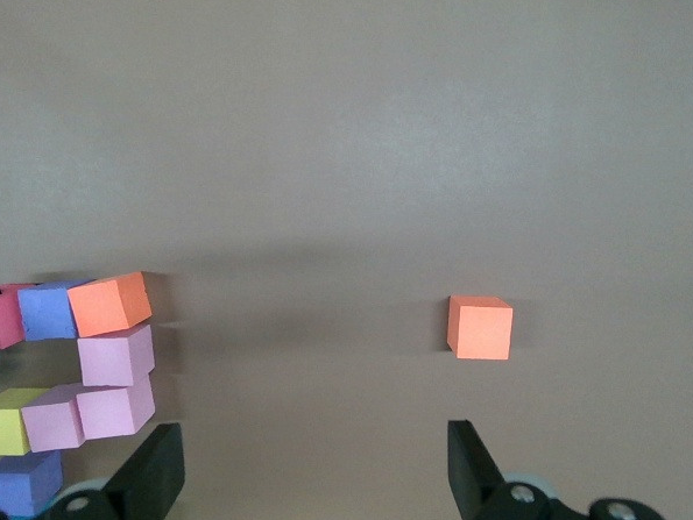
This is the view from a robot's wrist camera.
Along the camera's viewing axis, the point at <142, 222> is 563mm out.
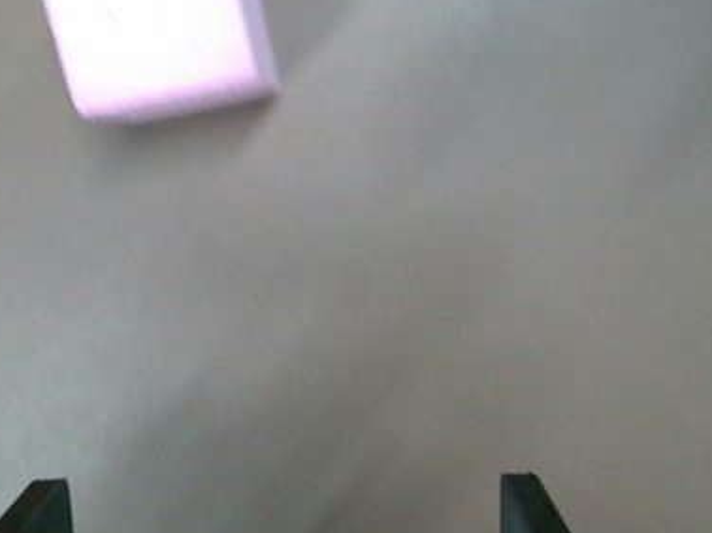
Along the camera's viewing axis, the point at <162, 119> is 286mm out.
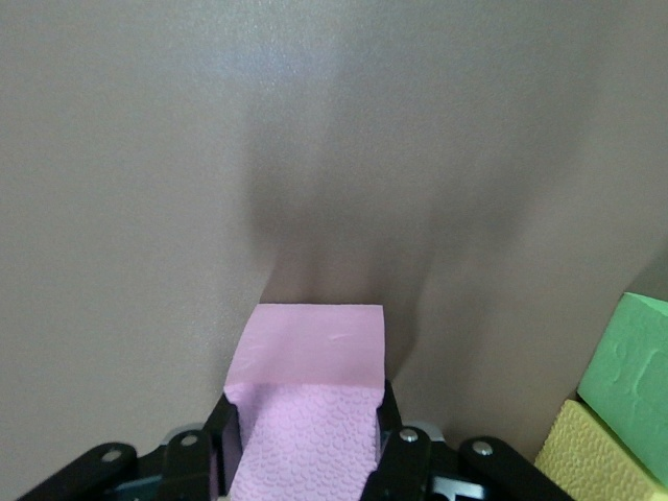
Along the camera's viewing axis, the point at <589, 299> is 200mm out.
